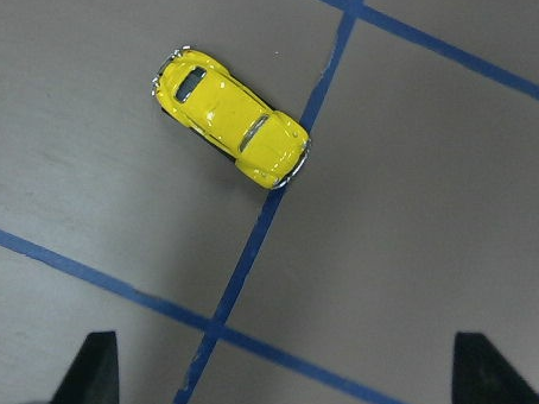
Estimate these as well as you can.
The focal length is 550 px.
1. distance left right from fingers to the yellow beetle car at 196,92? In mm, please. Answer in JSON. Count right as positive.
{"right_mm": -39}
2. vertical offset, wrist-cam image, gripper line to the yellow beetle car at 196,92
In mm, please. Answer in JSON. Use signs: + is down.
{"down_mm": -73}
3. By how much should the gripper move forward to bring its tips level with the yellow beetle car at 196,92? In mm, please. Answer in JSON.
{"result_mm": 192}
